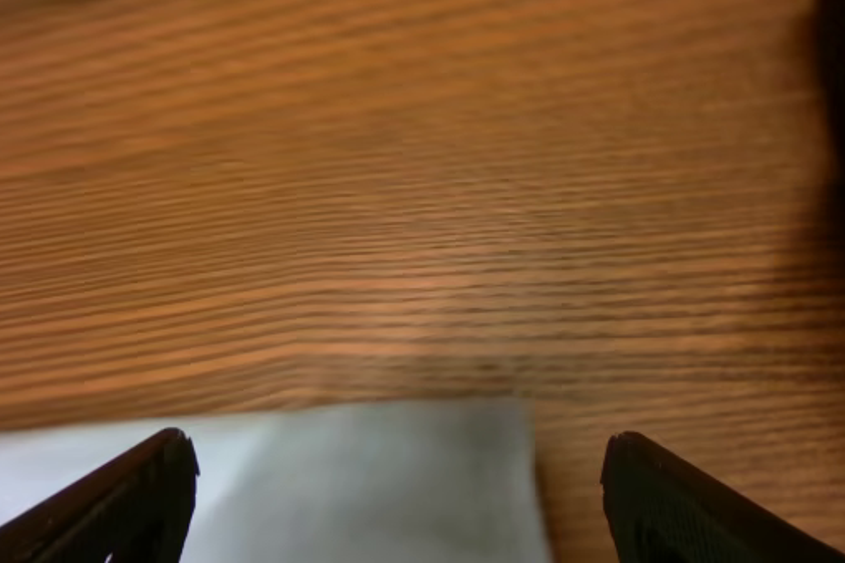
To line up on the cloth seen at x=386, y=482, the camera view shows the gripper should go down.
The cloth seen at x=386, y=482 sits 15.6 cm from the camera.
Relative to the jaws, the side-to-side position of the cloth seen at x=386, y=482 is 0.3 cm left.
